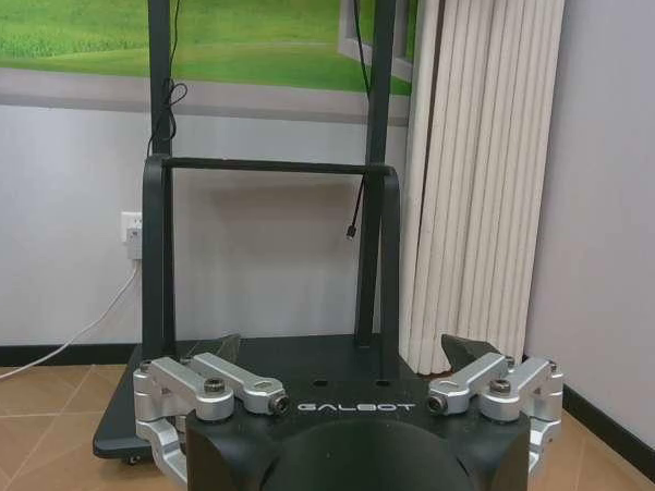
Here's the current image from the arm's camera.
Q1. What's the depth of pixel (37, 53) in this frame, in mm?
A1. Somewhere near 1015 millimeters.

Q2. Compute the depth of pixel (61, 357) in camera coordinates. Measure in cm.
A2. Looks like 117.6 centimeters.

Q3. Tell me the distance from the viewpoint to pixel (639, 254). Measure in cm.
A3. Estimated at 92.1 centimeters.

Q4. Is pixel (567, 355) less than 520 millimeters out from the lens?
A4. nope

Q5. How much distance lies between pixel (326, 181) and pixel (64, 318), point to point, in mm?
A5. roughly 820 millimeters

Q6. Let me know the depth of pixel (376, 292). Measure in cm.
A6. Close to 121.7 centimeters.

